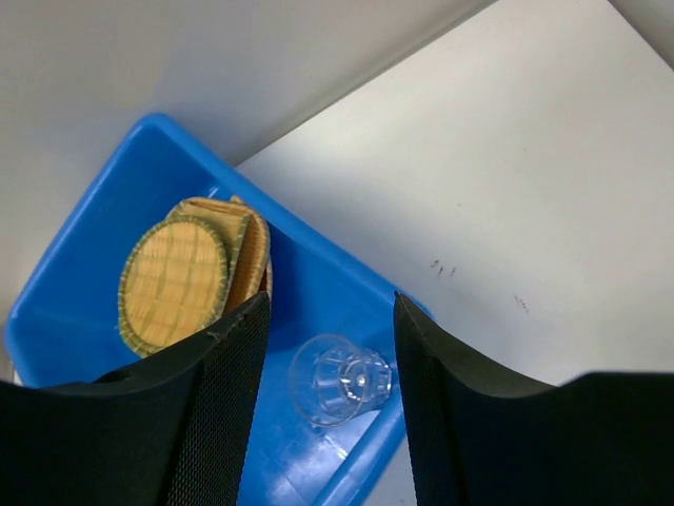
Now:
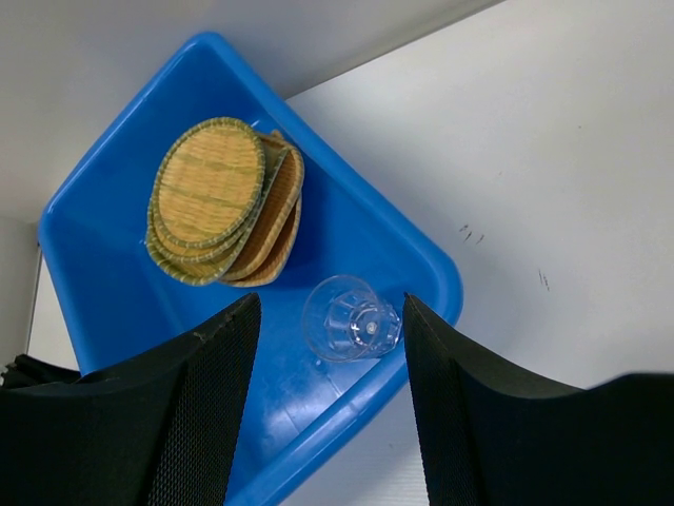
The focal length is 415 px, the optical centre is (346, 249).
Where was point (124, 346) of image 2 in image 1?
hidden
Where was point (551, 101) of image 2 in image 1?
[493, 129]
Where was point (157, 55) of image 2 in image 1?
[106, 143]
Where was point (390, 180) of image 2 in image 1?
[355, 228]
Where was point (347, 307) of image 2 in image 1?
[333, 363]
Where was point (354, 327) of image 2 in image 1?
[344, 380]
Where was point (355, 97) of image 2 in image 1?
[308, 152]
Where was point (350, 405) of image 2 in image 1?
[350, 474]
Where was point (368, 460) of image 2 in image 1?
out of view
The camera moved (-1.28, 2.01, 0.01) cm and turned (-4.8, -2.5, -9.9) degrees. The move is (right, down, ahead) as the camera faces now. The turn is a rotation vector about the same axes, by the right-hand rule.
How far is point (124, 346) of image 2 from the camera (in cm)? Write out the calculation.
Same point in image 1: hidden, so can't triangulate
Estimated depth ~ 50.8 cm
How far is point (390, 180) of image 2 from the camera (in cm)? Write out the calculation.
Same point in image 1: (355, 228)
Lens distortion: small
With the camera's turn undone = (355, 228) rotated by (4.8, 2.5, 9.9) degrees = (380, 196)
Parallax in y = 196 - 180 = 16 px
Pixels from centre = 196 - 249 = -53 px
Depth = (focal length * move down - pixels from centre * move ahead) / parallax = (415 * 2.01 - (-53) * 0.01) / 16 = (834.15 - (-0.53)) / 16 = 834.68 / 16 = 52.2 cm
